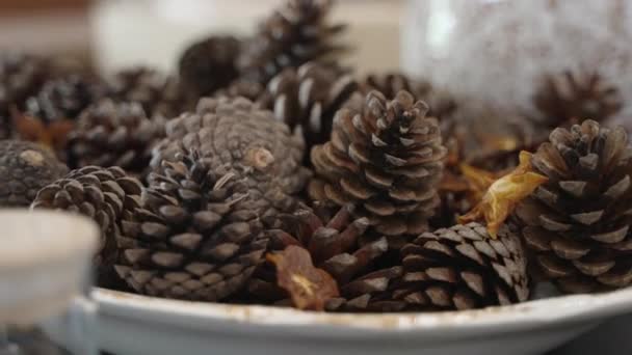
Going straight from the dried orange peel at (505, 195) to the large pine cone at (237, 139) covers 11.7 cm.
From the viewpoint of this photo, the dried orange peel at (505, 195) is 50.7 cm away.
